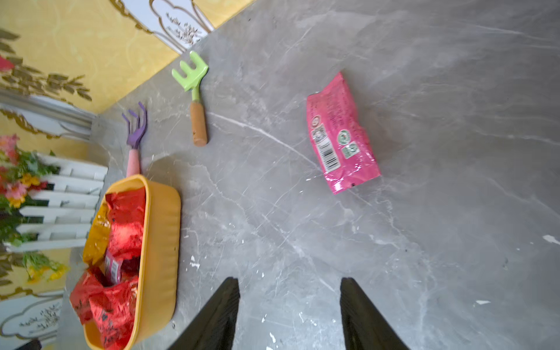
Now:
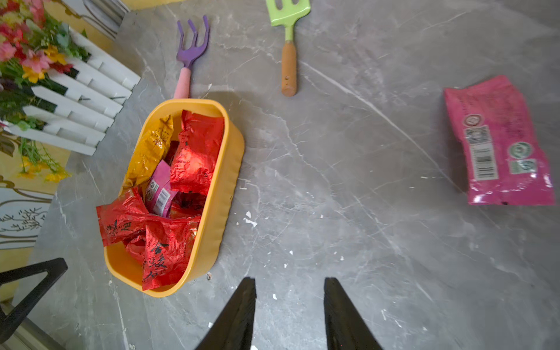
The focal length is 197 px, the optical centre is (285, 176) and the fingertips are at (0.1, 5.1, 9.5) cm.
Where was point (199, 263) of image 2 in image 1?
[151, 317]
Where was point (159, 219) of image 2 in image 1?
[102, 290]
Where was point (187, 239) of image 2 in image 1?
[129, 299]
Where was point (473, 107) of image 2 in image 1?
[316, 109]
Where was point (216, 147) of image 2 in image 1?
[141, 213]
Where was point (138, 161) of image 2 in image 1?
[90, 245]
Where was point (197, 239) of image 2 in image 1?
[139, 296]
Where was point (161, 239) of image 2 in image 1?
[106, 306]
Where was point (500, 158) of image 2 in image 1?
[336, 148]
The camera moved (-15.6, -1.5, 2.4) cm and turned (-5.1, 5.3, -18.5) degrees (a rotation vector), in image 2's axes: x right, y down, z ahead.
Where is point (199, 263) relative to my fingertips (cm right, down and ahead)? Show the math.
Same point in image 1: (151, 317)
Lens distortion: small
Corrected for the turn = (151, 317) rotated by (5.1, -5.3, 18.5) degrees = (93, 249)
Shift in x = 93 - 199 = -106 px
Pixels from centre = 93 - 285 = -192 px
Depth = (focal length * move right - pixels from centre * move ahead) / shift = (197 * (-15.6) - (-192) * 2.4) / (-106) = (-3073.2 - (-460.8)) / (-106) = -2612.4 / (-106) = 24.6 cm
Right of the camera: about -10.8 cm
Down from the camera: about 10.3 cm
Offset = (right, down, depth) - fingertips = (-10.8, 10.3, 24.6) - (0.1, 5.1, 9.5) = (-10.9, 5.2, 15.1) cm
Between the fingers? no
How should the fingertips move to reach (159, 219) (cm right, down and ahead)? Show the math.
Same point in image 1: (102, 290)
Lens distortion: small
Corrected for the turn = (102, 290) rotated by (5.1, -5.3, 18.5) degrees = (45, 208)
Shift in x = 45 - 159 = -114 px
Pixels from centre = 45 - 285 = -240 px
Depth = (focal length * move right - pixels from centre * move ahead) / shift = (197 * (-15.6) - (-240) * 2.4) / (-114) = (-3073.2 - (-576)) / (-114) = -2497.2 / (-114) = 21.9 cm
Right of the camera: about -14.1 cm
Down from the camera: about 4.5 cm
Offset = (right, down, depth) - fingertips = (-14.1, 4.5, 21.9) - (0.1, 5.1, 9.5) = (-14.2, -0.6, 12.4) cm
Between the fingers? no
